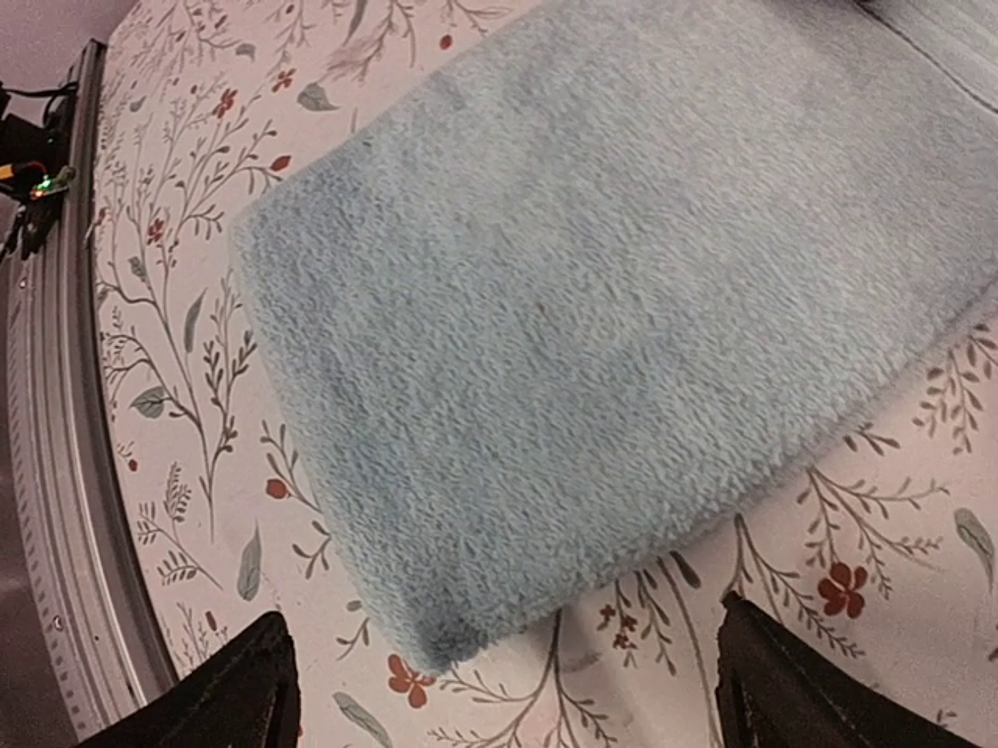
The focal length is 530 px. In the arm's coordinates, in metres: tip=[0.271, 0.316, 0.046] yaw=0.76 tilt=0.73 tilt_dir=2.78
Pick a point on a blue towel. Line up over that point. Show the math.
Blue towel: at (569, 307)
Going straight down, the gripper lands at: (538, 618)
Error right in the picture ≈ 0.009 m
Error up in the picture ≈ 0.073 m
Picture right, in the arm's axes = (cos(yaw), sin(yaw)) = (cos(0.76), sin(0.76)) = (0.725, 0.689)
Picture up, in the arm's axes = (-sin(yaw), cos(yaw)) = (-0.689, 0.725)
Move = error right × picture right + error up × picture up = 0.009 × (0.725, 0.689) + 0.073 × (-0.689, 0.725) = (-0.044, 0.059) m
Goal = tip + move = (0.271, 0.316) + (-0.044, 0.059) = (0.227, 0.375) m
Length of the move = √((-0.044)² + 0.059²) = 0.074 m
Lined up before moving (within 0.02 m)? 0.074 ≥ 0.02, so no
